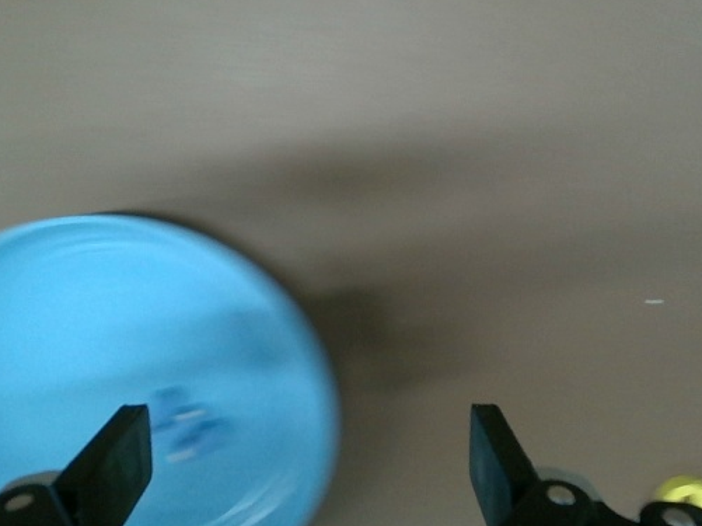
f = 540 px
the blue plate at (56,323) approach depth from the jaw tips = 0.090 m
